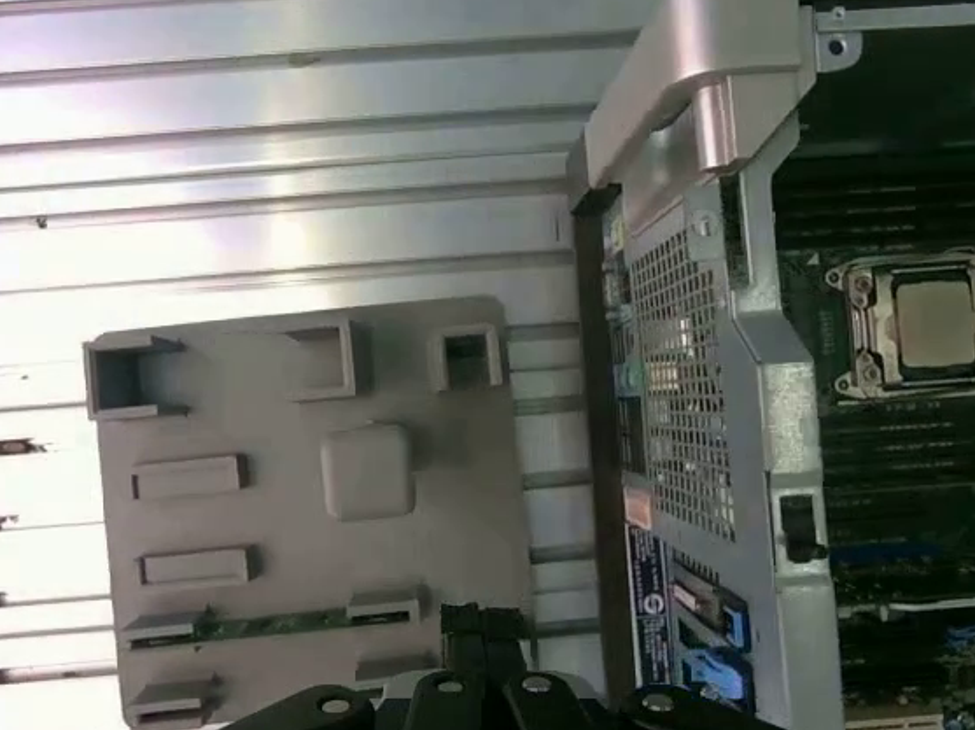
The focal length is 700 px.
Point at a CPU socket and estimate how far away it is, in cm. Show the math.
Pixel: (923, 310)
Endpoints: (911, 258), (918, 396)
Apparent size = √((918 - 911)² + (396 - 258)²) = 138 px
Real size ≈ 7.2 cm
Depth = focal length × real size / apparent size = 700 × 7.2 / 138 = 36.5 cm
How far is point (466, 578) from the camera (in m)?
0.360
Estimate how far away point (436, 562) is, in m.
0.359
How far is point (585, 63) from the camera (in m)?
0.377
